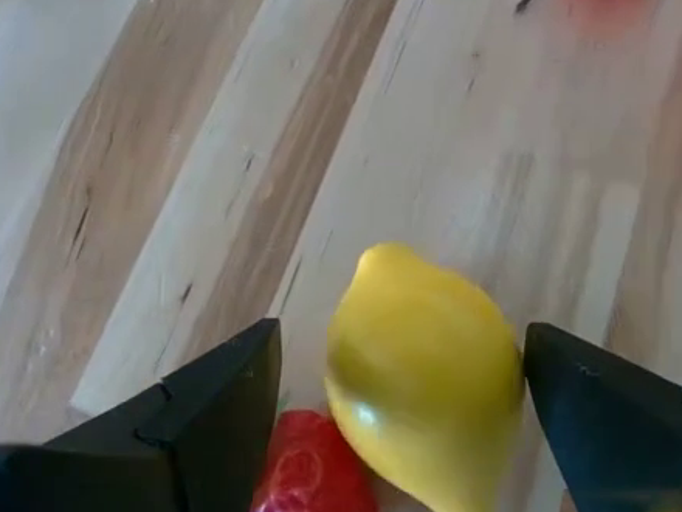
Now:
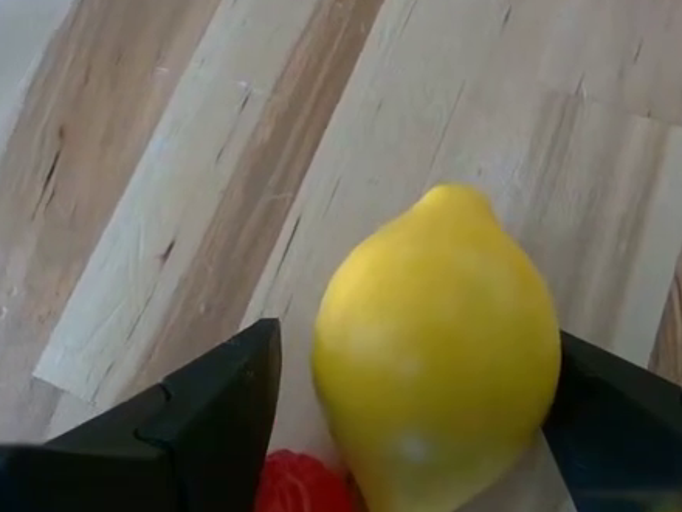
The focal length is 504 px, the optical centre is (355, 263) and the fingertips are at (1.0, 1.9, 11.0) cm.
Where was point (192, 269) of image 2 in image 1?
[208, 308]
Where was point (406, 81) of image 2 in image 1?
[388, 141]
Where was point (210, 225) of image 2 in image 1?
[222, 271]
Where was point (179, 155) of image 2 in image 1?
[192, 210]
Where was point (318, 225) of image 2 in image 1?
[315, 268]
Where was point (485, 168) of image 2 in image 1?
[457, 215]
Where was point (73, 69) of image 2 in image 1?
[98, 133]
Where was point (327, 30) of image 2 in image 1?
[319, 99]
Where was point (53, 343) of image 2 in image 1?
[87, 377]
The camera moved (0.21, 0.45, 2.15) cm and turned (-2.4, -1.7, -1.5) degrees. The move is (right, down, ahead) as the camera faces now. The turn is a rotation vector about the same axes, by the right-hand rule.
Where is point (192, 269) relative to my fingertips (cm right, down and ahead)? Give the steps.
Same point in image 1: (208, 308)
Lens distortion: small
With the camera's turn undone = (208, 308) rotated by (2.4, 1.7, 1.5) degrees = (224, 283)
Parallax in x = 224 - 192 = 32 px
Pixels from centre = 224 - 355 = -131 px
Depth = (focal length * move right - pixels from centre * move ahead) / parallax = (504 * 0.21 - (-131) * 2.15) / 32 = (105.84 - (-281.65)) / 32 = 387.49 / 32 = 12.1 cm
Right of the camera = (x - centre x) * depth / focal length = (192 - 355) * 12.1 / 504 = -3.9 cm
Down from the camera = (y - centre y) * depth / focal length = (269 - 263) * 12.1 / 504 = 0.1 cm
From the fingertips = (right, down, depth) - fingertips = (-3.9, 0.1, 12.1) - (1.0, 1.9, 11.0) = (-4.9, -1.8, 1.1) cm
Between the fingers? no
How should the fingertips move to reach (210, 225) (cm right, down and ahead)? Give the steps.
Same point in image 1: (222, 271)
Lens distortion: small
With the camera's turn undone = (222, 271) rotated by (2.4, 1.7, 1.5) degrees = (238, 247)
Parallax in x = 238 - 210 = 28 px
Pixels from centre = 238 - 355 = -117 px
Depth = (focal length * move right - pixels from centre * move ahead) / parallax = (504 * 0.21 - (-117) * 2.15) / 28 = (105.84 - (-251.55)) / 28 = 357.39 / 28 = 12.8 cm
Right of the camera = (x - centre x) * depth / focal length = (210 - 355) * 12.8 / 504 = -3.7 cm
Down from the camera = (y - centre y) * depth / focal length = (225 - 263) * 12.8 / 504 = -1.0 cm
From the fingertips = (right, down, depth) - fingertips = (-3.7, -1.0, 12.8) - (1.0, 1.9, 11.0) = (-4.7, -2.9, 1.8) cm
Between the fingers? no
